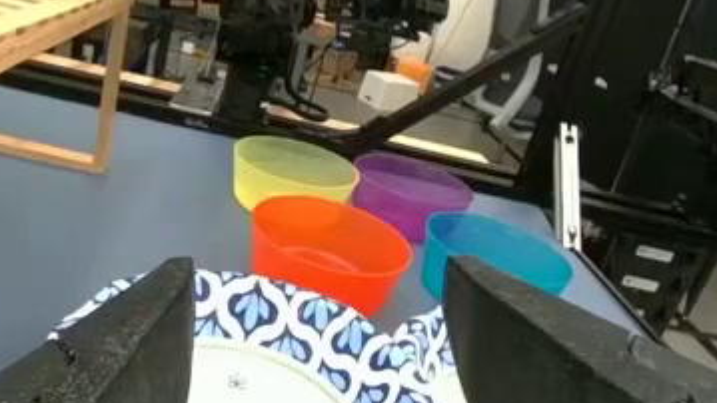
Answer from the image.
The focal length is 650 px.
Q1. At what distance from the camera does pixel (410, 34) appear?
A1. About 2.162 m from the camera.

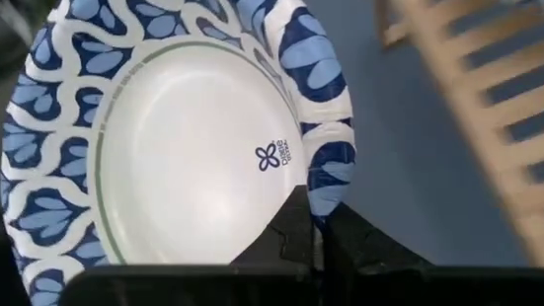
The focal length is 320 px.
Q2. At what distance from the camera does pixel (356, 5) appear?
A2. About 0.418 m from the camera.

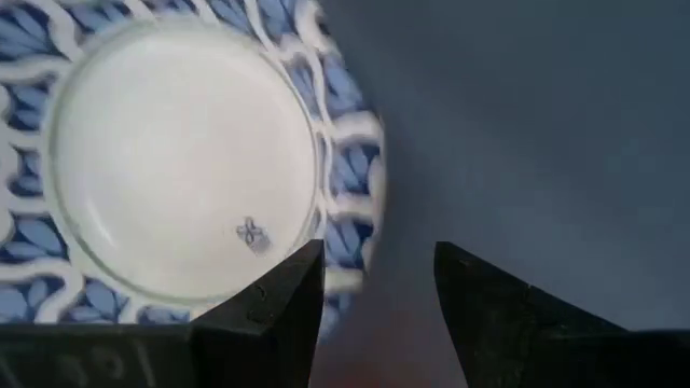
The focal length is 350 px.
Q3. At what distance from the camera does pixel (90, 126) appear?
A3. About 0.154 m from the camera.

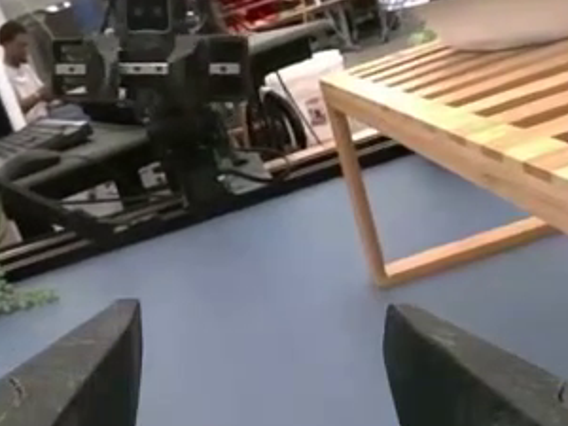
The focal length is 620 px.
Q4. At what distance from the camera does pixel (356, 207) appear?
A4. About 0.495 m from the camera.

